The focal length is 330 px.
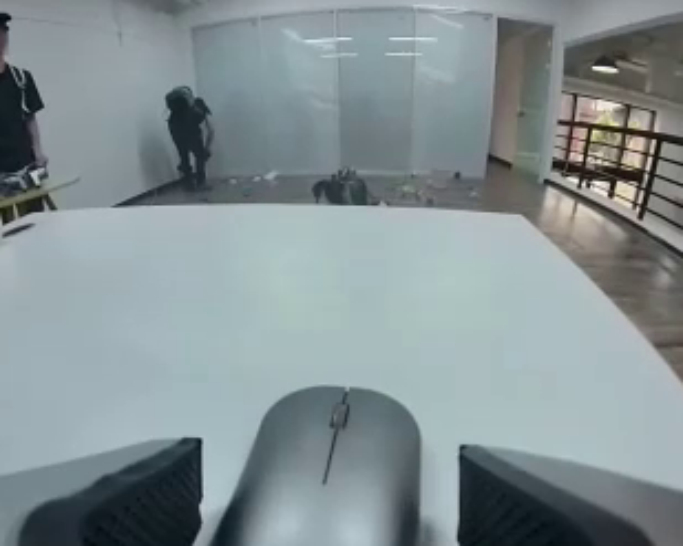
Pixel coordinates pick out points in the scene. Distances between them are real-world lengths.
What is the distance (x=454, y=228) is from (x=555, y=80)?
5.24 meters

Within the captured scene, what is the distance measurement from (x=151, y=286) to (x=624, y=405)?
31.3 centimetres

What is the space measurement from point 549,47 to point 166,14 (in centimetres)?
515.4

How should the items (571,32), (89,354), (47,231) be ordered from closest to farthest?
(89,354), (47,231), (571,32)

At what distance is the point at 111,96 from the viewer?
3.02 metres

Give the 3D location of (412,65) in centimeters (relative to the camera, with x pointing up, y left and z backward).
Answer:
(275.1, -94.8, -406.5)

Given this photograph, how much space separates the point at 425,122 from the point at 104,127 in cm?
394.1

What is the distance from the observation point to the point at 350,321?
0.20 meters

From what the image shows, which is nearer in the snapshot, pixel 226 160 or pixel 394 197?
pixel 394 197

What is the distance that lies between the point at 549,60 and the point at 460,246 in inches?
211.10

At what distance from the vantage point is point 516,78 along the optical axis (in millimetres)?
4761

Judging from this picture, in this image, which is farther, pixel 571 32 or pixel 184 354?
pixel 571 32

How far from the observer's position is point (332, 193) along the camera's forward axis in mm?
3056

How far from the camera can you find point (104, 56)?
2.80 metres

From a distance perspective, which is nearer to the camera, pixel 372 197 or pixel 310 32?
pixel 372 197

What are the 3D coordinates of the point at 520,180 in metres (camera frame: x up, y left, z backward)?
(1.378, -2.618, -4.575)

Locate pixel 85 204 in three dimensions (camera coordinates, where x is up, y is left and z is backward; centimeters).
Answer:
(74.3, 260.9, -289.1)

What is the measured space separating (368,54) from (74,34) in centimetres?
341.5

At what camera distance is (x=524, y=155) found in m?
4.83

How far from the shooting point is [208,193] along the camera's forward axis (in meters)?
3.84

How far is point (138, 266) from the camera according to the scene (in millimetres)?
274

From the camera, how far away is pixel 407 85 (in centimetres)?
418.1

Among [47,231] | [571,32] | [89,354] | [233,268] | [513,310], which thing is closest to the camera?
[89,354]
